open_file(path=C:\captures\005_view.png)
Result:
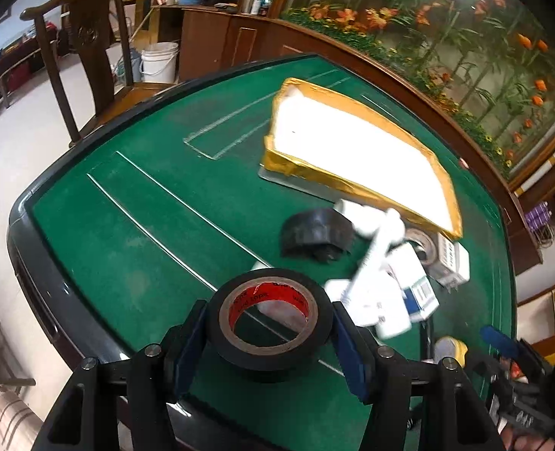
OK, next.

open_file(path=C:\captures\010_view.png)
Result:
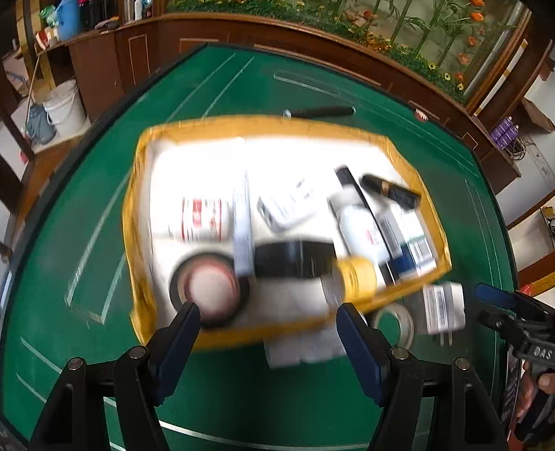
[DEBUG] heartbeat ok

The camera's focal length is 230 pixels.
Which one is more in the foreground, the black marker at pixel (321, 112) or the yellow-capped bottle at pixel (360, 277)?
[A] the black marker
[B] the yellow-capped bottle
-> [B] the yellow-capped bottle
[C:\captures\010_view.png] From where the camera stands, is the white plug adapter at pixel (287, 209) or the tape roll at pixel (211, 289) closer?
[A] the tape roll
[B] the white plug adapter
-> [A] the tape roll
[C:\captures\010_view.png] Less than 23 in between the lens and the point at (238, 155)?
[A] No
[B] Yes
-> [B] Yes
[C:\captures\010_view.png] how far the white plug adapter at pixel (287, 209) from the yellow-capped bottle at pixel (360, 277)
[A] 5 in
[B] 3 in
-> [B] 3 in
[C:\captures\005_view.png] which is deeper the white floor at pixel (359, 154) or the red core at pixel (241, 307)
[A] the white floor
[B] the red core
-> [A] the white floor
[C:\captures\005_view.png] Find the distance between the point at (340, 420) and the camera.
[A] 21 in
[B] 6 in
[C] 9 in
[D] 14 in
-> [B] 6 in
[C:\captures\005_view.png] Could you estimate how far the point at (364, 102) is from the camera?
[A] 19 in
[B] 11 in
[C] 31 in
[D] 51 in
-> [A] 19 in
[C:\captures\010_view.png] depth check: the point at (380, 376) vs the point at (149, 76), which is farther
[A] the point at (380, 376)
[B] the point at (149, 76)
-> [B] the point at (149, 76)
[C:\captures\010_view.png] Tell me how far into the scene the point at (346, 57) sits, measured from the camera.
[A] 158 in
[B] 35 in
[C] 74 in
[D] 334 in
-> [B] 35 in
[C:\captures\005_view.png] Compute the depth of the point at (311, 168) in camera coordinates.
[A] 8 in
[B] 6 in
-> [A] 8 in
